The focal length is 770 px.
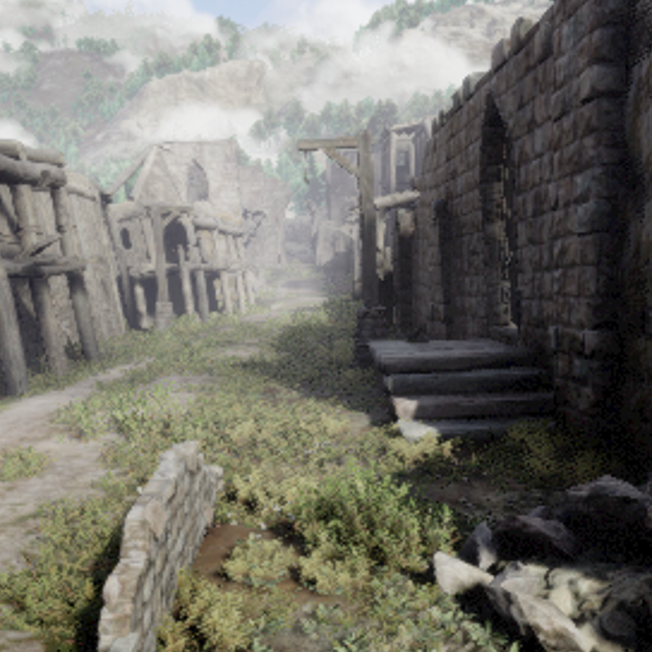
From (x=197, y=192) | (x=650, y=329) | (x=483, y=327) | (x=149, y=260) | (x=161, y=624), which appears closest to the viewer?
(x=161, y=624)

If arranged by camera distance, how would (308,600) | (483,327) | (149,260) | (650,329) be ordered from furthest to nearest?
(149,260) → (483,327) → (650,329) → (308,600)

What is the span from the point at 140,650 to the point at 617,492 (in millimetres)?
3708

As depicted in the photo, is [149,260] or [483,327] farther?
[149,260]

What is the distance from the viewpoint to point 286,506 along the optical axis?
7651mm

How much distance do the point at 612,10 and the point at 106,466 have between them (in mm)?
7512

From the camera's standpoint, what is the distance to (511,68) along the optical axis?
12528mm

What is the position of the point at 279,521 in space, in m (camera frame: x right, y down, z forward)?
(-0.47, 1.96, 7.44)

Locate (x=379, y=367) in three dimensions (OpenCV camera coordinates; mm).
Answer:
(864, 749, 12707)

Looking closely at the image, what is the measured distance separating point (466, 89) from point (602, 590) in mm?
11547

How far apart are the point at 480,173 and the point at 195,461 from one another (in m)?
9.80

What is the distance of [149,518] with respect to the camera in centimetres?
526

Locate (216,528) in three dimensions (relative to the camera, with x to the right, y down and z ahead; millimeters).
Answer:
(-1088, 2025, 7386)

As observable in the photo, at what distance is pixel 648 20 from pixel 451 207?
29.6 feet

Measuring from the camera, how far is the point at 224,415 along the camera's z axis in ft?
36.7

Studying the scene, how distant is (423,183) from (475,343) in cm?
766

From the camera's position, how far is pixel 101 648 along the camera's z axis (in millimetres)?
4506

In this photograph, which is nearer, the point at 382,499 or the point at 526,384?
the point at 382,499

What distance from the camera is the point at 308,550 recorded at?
267 inches

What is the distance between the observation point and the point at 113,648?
4416mm

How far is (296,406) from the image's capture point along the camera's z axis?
1256 cm

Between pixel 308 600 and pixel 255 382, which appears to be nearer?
pixel 308 600

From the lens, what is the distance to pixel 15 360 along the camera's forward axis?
581 inches
